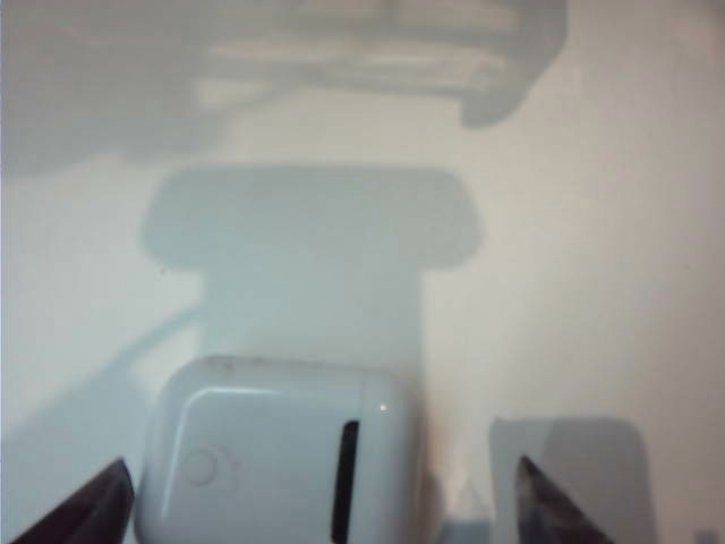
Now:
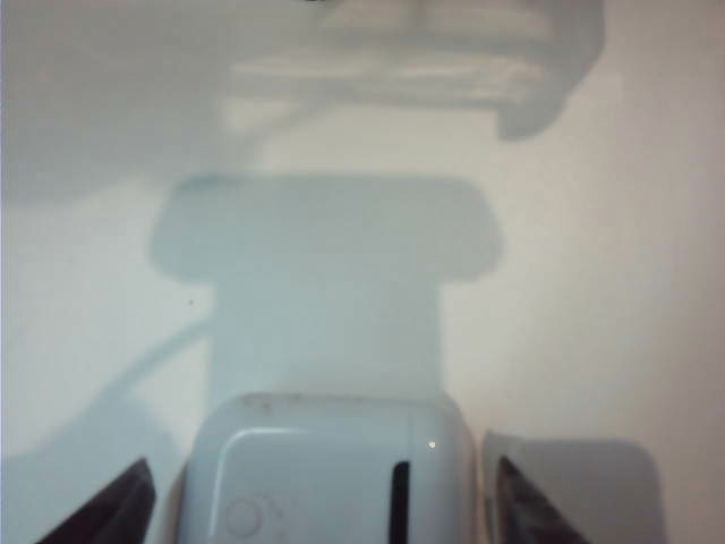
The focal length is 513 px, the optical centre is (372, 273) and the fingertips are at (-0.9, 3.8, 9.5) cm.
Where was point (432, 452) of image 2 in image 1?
[383, 414]
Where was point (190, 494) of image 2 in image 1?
[153, 446]
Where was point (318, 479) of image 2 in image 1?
[272, 435]
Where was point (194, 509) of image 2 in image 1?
[156, 459]
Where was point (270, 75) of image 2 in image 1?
[242, 59]
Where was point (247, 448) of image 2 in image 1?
[208, 405]
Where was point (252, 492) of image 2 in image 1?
[209, 444]
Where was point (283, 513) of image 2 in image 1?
[239, 465]
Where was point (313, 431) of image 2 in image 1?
[271, 391]
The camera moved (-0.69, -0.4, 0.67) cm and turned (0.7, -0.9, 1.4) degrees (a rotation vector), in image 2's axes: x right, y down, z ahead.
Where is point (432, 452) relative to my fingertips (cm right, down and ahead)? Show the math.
Same point in image 1: (383, 414)
Lens distortion: small
Corrected for the turn = (383, 414) rotated by (-0.7, 0.9, -1.4) degrees = (395, 420)
Parallax in x = 395 - 432 = -37 px
Pixels from centre = 395 - 372 = 23 px
Depth = (focal length * move right - pixels from centre * move ahead) / parallax = (513 * (-0.69) - 23 * 0.67) / (-37) = (-353.97 - 15.41) / (-37) = -369.38 / (-37) = 10.0 cm
Right of the camera = (x - centre x) * depth / focal length = (432 - 372) * 10.0 / 513 = 1.2 cm
Down from the camera = (y - centre y) * depth / focal length = (452 - 273) * 10.0 / 513 = 3.5 cm
From the fingertips = (right, down, depth) - fingertips = (1.2, 3.5, 10.0) - (-0.9, 3.8, 9.5) = (2.1, -0.3, 0.5) cm
If I closed now, would that point be between the fingertips? maybe
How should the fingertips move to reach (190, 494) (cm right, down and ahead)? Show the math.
Same point in image 1: (153, 446)
Lens distortion: small
Corrected for the turn = (153, 446) rotated by (-0.7, 0.9, -1.4) degrees = (166, 457)
Parallax in y = 457 - 494 = -37 px
Pixels from centre = 457 - 273 = 184 px
Depth = (focal length * move down - pixels from centre * move ahead) / parallax = (513 * (-0.4) - 184 * 0.67) / (-37) = (-205.2 - 123.28) / (-37) = -328.48 / (-37) = 8.9 cm
Right of the camera = (x - centre x) * depth / focal length = (190 - 372) * 8.9 / 513 = -3.2 cm
Down from the camera = (y - centre y) * depth / focal length = (494 - 273) * 8.9 / 513 = 3.8 cm
From the fingertips = (right, down, depth) - fingertips = (-3.2, 3.8, 8.9) - (-0.9, 3.8, 9.5) = (-2.3, 0.0, -0.6) cm
If I closed now, would that point be between the fingertips? maybe
